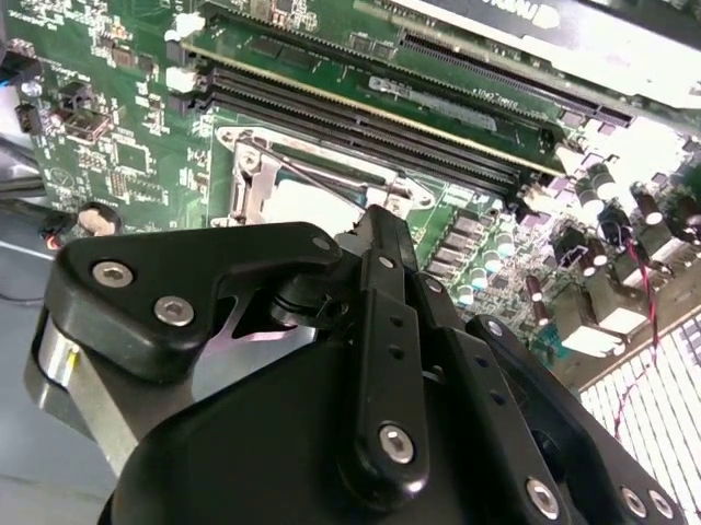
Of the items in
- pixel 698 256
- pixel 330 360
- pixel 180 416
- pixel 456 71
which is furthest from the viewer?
pixel 698 256

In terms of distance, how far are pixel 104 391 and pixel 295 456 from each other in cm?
3.2

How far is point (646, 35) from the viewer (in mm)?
85

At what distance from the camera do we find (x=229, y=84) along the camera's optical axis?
17.5 centimetres

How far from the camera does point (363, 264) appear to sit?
119 millimetres

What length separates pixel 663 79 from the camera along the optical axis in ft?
0.29

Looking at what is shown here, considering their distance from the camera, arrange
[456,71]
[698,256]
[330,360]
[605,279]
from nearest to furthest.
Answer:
1. [330,360]
2. [456,71]
3. [698,256]
4. [605,279]

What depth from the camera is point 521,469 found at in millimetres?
68

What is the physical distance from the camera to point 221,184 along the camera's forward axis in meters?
0.22

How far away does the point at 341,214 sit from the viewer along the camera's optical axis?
0.21 meters

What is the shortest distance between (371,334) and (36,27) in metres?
0.19

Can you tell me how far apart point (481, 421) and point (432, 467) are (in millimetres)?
12

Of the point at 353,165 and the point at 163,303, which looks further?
the point at 353,165

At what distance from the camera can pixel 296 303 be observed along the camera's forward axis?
0.11 m

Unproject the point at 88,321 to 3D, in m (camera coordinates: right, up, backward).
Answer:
(-0.042, -0.010, -0.069)

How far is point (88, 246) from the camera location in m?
0.08

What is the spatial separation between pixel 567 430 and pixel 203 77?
6.40 inches

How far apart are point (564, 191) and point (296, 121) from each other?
121 mm

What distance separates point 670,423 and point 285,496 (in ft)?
0.60

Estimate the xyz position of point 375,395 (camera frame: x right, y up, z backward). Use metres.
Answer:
(0.004, -0.022, -0.069)

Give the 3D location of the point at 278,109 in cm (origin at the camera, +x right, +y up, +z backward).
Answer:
(-2.9, 6.2, -18.0)

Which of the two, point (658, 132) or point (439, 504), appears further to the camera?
point (658, 132)

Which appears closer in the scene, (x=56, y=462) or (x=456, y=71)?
(x=456, y=71)
